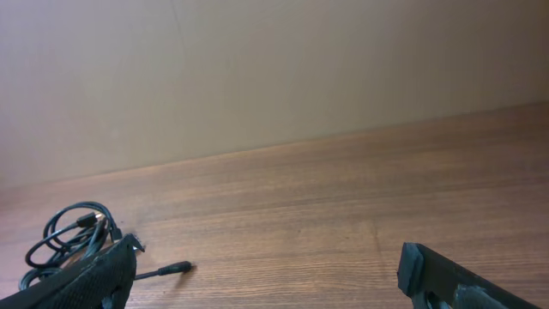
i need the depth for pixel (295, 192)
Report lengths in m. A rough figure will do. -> It's 0.45 meters away.
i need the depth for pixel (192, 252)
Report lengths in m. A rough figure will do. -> It's 0.38 meters away.
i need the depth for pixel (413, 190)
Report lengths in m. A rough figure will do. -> It's 0.39 meters away.
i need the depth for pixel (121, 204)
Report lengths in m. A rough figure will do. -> It's 0.54 meters away.
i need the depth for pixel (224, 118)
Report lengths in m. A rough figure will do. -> It's 0.62 meters away.
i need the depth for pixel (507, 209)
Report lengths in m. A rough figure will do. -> It's 0.32 meters away.
